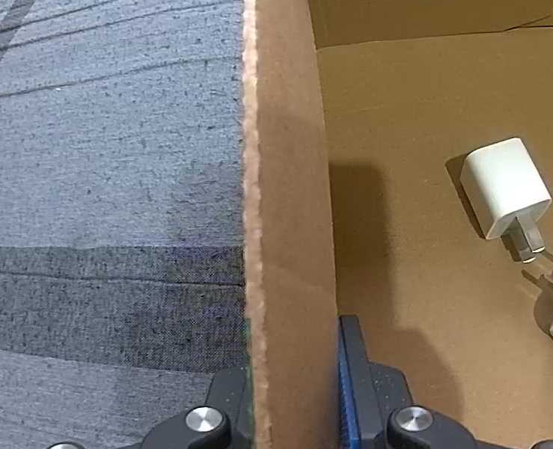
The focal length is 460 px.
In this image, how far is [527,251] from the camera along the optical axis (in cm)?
15.8

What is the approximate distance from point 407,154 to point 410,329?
7.7 cm

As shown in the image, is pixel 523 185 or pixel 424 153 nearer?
pixel 523 185

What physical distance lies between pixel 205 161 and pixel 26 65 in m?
0.170

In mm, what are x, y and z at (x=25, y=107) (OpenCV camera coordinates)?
(-159, -72, 254)

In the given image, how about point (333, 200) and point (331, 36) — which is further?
point (331, 36)

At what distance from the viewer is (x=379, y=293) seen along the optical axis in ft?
0.581

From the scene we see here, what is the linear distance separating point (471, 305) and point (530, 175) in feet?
0.182

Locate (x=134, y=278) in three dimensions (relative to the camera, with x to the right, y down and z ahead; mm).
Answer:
(-63, 24, 196)

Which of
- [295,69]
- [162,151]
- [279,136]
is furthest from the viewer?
[162,151]

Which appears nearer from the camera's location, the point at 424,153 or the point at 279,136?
the point at 279,136

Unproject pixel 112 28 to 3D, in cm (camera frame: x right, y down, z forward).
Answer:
(-10.9, -12.7, 26.9)

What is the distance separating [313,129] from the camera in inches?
4.78

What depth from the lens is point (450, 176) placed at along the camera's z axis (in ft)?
0.621

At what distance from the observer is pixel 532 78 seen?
199 millimetres

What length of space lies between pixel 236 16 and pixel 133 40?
0.066m

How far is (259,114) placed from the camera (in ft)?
0.292

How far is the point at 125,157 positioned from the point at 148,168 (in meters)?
0.017

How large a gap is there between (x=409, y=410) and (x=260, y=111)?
66 mm

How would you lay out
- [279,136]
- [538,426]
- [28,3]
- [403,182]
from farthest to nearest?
[28,3] > [403,182] > [538,426] > [279,136]

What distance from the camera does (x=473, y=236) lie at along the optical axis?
178 millimetres

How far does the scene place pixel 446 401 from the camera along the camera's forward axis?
15.7 centimetres

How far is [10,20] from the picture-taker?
11.89 inches
